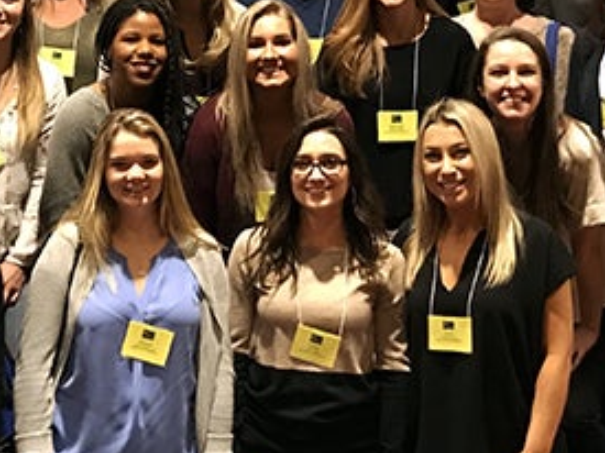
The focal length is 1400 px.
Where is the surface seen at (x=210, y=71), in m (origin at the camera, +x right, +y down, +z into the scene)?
(-0.23, -0.38, 3.42)

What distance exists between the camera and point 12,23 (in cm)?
319

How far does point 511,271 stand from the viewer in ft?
9.78

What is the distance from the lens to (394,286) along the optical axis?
3.01 meters

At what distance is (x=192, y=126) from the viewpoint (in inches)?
128

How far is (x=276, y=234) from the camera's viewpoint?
2.99 metres

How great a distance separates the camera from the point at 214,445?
116 inches

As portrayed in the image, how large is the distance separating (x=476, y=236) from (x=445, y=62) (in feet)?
1.75

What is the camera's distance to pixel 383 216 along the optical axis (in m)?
3.12

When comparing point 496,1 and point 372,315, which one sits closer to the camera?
point 372,315

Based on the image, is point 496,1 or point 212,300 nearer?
point 212,300

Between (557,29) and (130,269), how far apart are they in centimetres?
135

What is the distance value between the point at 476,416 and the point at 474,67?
2.59 ft

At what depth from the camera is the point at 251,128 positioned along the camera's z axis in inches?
124

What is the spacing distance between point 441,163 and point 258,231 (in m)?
0.42

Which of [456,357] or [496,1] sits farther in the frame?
[496,1]

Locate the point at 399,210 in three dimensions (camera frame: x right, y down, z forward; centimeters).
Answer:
(23, -4, 340)

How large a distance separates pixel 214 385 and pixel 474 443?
559mm

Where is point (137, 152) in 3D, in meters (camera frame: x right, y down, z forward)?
(-0.34, -0.15, 2.88)

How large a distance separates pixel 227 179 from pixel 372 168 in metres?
0.38

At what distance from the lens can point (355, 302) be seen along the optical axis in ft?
9.77
